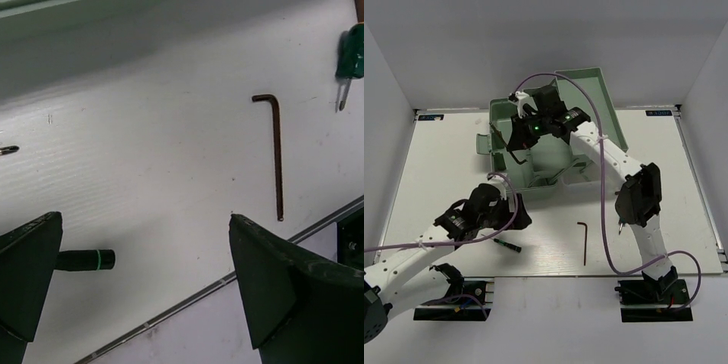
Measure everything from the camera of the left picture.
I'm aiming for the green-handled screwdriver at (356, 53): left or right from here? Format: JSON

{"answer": "right"}

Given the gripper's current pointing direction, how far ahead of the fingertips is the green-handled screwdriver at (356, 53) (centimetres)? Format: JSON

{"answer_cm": 25.8}

